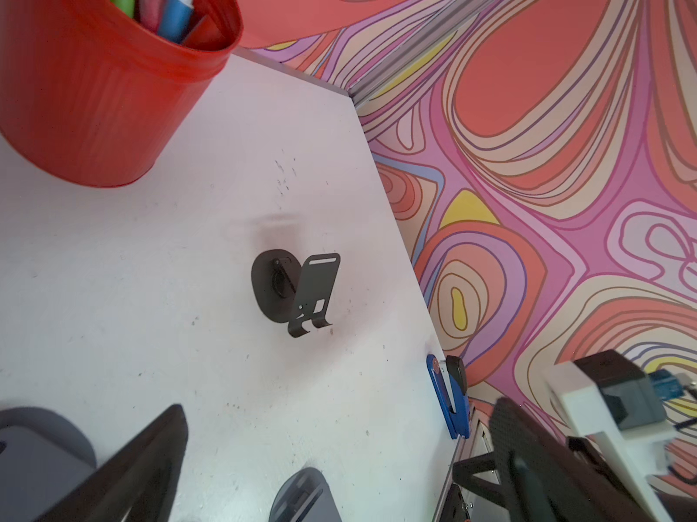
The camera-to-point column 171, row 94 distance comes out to 16.4 cm.
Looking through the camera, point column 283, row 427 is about 30.0 cm away.
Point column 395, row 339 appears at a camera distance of 51.8 cm.
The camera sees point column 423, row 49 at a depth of 60.6 cm.
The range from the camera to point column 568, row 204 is 54.0 cm.
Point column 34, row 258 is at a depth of 18.3 cm.
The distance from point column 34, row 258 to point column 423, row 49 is 69.0 cm.
